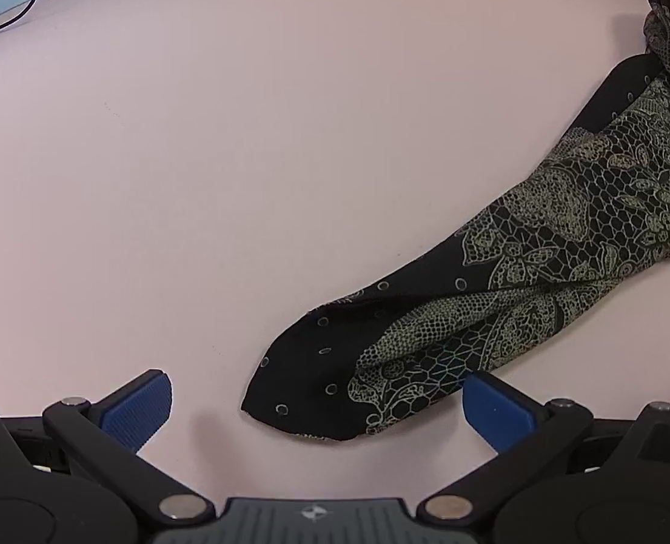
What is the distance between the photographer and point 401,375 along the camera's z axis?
0.155m

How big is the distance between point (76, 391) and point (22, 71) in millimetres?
251

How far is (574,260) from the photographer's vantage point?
0.533ft

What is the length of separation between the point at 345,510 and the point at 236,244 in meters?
0.133

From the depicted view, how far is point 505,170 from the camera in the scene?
0.186m

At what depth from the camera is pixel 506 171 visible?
7.32 inches

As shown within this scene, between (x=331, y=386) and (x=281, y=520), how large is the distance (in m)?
0.091

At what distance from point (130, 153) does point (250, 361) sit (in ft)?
0.407

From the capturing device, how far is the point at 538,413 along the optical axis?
0.096m

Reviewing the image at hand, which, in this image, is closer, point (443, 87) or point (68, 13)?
point (443, 87)

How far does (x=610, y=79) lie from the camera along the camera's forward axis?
0.203 m

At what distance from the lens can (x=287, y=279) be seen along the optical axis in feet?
0.569

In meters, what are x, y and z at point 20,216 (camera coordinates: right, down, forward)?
(-0.165, -0.030, 0.201)

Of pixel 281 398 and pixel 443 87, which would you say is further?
pixel 443 87

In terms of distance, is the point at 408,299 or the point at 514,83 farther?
the point at 514,83

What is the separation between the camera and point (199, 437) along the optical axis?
5.98 inches

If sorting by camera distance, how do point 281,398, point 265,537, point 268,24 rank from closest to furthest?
point 265,537
point 281,398
point 268,24

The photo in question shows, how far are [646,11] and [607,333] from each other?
0.256 meters

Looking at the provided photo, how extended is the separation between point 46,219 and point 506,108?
23.3 cm

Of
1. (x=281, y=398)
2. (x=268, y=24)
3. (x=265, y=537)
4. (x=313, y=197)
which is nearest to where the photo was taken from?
(x=265, y=537)

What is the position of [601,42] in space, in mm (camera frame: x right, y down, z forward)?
(163, -138, 219)

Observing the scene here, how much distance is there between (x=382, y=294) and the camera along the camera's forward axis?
162 mm

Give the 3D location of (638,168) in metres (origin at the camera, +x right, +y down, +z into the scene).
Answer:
(0.143, -0.048, 0.177)
